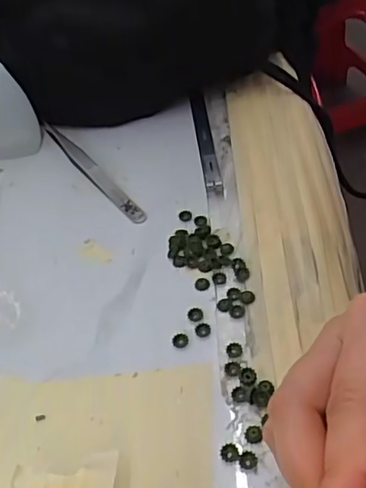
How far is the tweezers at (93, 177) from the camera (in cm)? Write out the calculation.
Edges: (44, 124), (143, 222)
True size across the line of sight ≈ 9.5 cm
Size in pixels = √((143 - 44)² + (222 - 124)²) = 139 px
Focal length ≈ 560 px
Distance from the camera = focal length × true size / size in pixels = 560 × 9.5 / 139 = 38.3 cm
